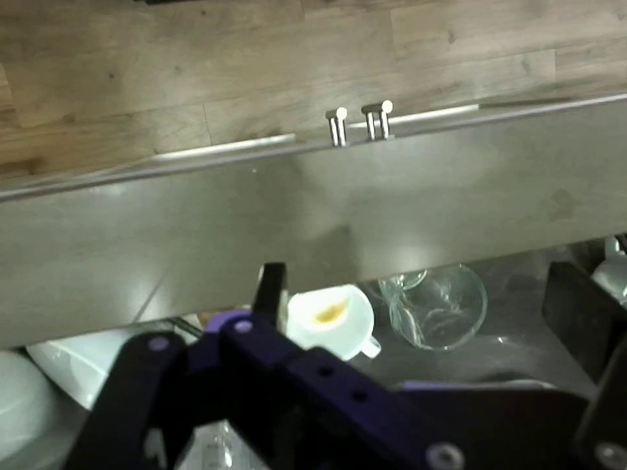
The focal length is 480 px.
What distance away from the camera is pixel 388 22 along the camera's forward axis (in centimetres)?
207.2

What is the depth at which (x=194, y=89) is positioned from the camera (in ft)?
6.805

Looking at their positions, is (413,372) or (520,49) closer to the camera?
(413,372)

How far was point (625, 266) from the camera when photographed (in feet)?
2.161

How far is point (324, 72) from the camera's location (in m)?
2.100

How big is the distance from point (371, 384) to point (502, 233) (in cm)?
32.9

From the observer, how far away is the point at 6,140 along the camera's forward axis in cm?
206.0

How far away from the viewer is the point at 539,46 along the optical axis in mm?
2144

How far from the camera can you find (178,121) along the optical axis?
210.2 centimetres

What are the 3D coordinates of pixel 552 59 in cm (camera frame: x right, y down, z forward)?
(109.4, -80.5, 216.5)

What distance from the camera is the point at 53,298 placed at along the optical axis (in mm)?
363

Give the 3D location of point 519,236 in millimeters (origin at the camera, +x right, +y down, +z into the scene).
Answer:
(168, 1, 386)

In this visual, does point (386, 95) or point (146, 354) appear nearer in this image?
point (146, 354)

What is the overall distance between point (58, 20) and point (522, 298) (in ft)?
6.839

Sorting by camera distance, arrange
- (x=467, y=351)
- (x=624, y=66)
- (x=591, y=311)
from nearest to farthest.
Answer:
(x=591, y=311) < (x=467, y=351) < (x=624, y=66)

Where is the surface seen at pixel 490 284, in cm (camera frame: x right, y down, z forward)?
(25.6, 7.1, 68.4)

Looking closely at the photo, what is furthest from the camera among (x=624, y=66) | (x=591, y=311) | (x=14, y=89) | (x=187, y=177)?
(x=624, y=66)

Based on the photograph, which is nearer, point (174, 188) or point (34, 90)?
point (174, 188)

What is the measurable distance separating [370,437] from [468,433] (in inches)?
0.85

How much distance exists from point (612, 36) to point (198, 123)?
1.922 meters

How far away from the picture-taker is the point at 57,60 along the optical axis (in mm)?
2006

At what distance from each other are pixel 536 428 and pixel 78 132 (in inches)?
90.36

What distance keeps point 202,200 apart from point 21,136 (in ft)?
6.855
